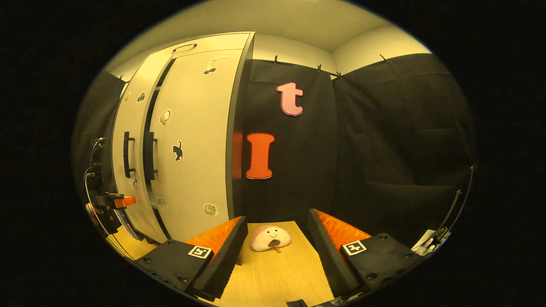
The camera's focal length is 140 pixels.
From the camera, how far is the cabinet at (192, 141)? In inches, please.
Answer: Its depth is about 12.0 inches.
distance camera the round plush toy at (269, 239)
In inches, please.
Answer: Depth: 20.3 inches.
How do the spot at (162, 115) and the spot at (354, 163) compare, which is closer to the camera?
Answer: The spot at (162, 115) is nearer.
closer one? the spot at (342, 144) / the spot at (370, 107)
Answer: Going with the spot at (370, 107).
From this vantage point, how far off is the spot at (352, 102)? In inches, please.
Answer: It's 30.2 inches away.
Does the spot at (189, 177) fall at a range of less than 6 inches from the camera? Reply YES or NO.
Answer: NO.
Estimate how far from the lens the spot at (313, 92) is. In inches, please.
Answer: It's roughly 34.0 inches from the lens.
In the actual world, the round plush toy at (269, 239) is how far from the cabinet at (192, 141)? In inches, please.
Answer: Just about 21.7 inches.
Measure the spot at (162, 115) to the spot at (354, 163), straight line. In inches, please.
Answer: Around 39.2 inches.
